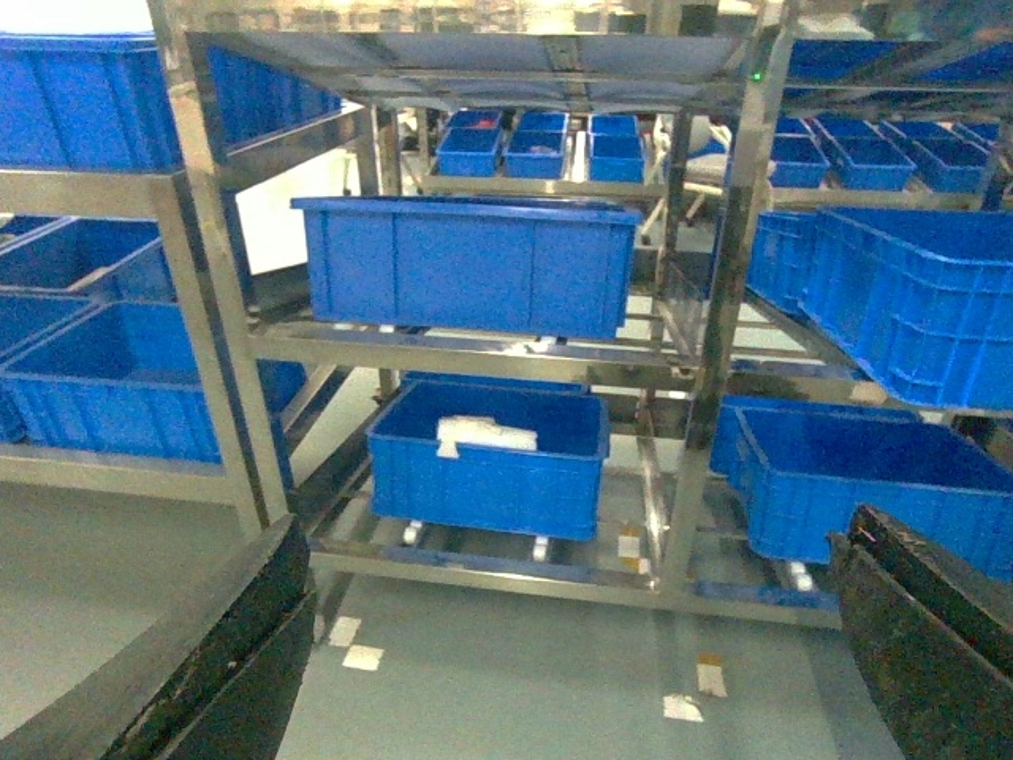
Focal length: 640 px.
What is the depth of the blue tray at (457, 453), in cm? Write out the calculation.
True size ≈ 40.6 cm
Edge pixels: (369, 444), (601, 470)
Apparent size = √((601 - 369)² + (470 - 444)²) = 233 px
Depth = focal length × true size / apparent size = 640 × 40.6 / 233 = 111.5 cm
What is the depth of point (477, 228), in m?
0.851
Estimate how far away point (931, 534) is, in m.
1.066
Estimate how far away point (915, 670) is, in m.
0.084
